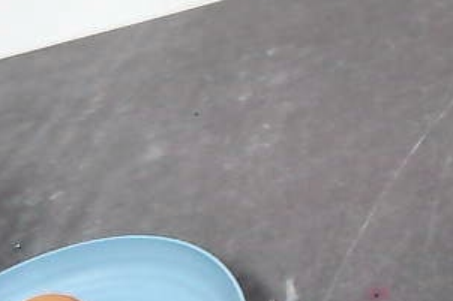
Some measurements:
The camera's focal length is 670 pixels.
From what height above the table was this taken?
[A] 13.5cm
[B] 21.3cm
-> [B]
